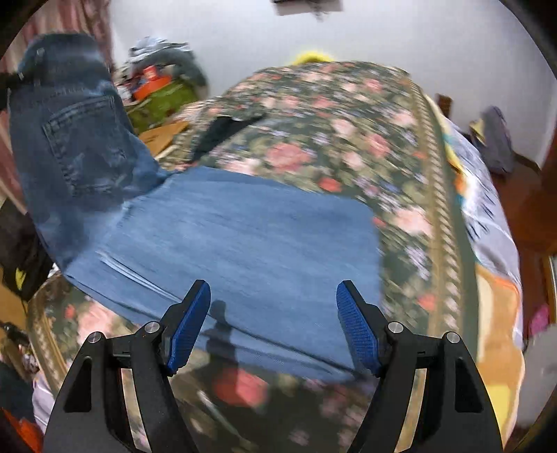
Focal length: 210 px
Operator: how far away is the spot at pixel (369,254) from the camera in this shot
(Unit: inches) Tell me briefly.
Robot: Seen from the camera, the spot at pixel (369,254) lies at a depth of 6.9 inches.
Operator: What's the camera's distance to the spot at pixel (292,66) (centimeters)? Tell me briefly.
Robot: The camera sees the spot at pixel (292,66) at a depth of 62.8 centimeters.
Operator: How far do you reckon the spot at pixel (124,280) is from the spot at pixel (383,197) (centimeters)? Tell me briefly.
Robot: The distance from the spot at pixel (124,280) to the spot at pixel (383,197) is 33.7 centimeters.
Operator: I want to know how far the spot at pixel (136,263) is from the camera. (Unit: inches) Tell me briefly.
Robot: Measured from the camera, the spot at pixel (136,263) is 6.5 inches away.
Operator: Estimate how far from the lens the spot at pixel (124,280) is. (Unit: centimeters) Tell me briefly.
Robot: The z-distance from the camera to the spot at pixel (124,280) is 15.3 centimeters.
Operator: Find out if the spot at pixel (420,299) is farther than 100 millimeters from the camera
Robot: yes
